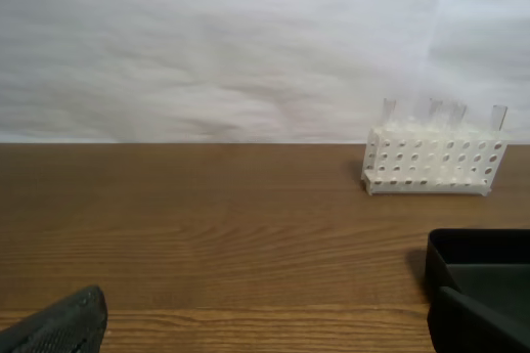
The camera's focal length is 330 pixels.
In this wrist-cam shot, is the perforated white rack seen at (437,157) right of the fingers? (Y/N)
Y.

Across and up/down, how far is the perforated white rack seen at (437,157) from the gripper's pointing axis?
Right: 8.5 in, then down: 3.8 in.

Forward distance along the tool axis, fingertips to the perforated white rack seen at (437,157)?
14.7 in.

